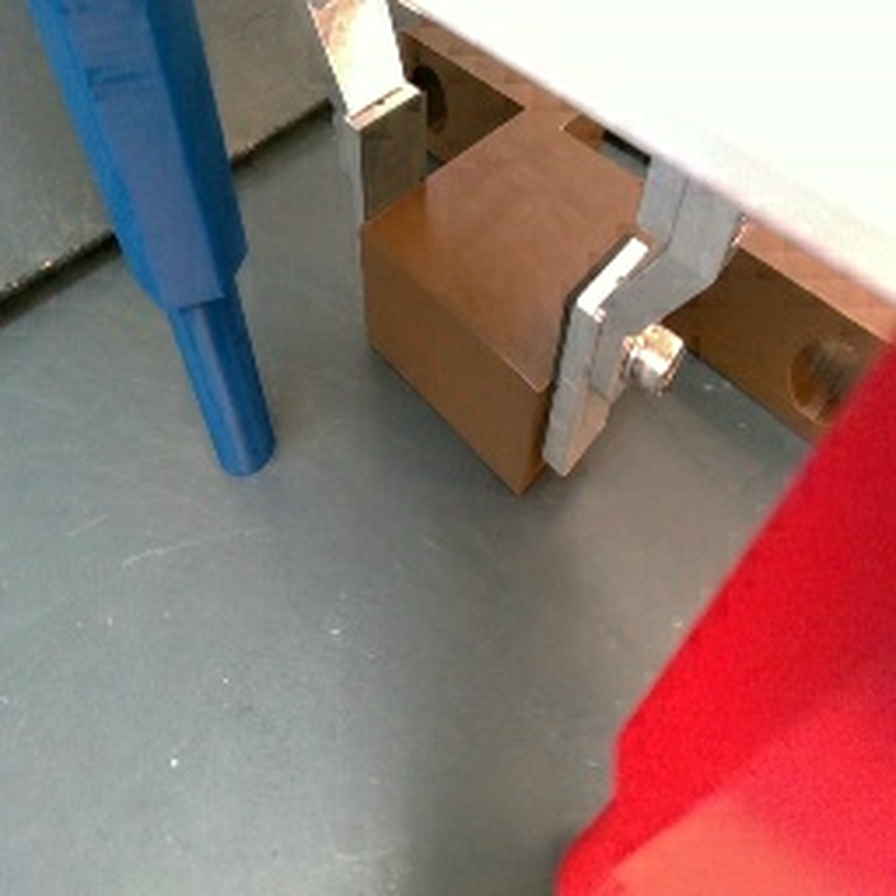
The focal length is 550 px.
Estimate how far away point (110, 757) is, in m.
0.11
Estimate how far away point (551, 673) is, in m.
0.12
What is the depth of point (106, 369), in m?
0.16
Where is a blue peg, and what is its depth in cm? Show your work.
Position in the image: (176, 218)
Edge pixels: (120, 245), (237, 200)
Size in the image = sqrt((237 - 120)**2 + (245 - 200)**2) = 125 px
Physical size ~ 2.2 cm
Distance = focal length * physical size / size in the image = 550 * 2.2 / 125 = 9.7 cm
